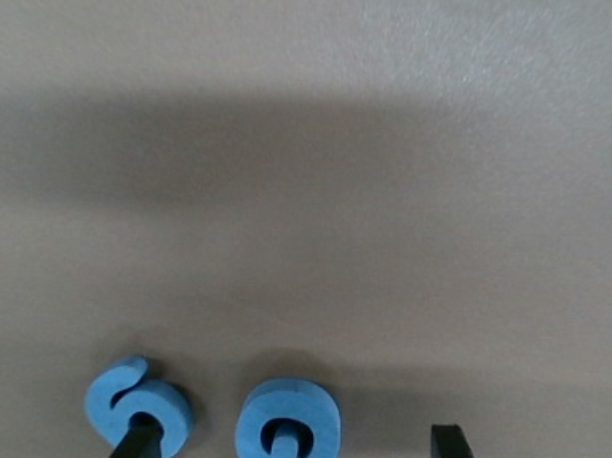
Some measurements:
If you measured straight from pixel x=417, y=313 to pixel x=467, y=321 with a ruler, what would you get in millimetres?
about 15 mm
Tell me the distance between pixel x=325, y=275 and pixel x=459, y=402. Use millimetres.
about 56 mm
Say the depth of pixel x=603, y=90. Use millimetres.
about 161 mm
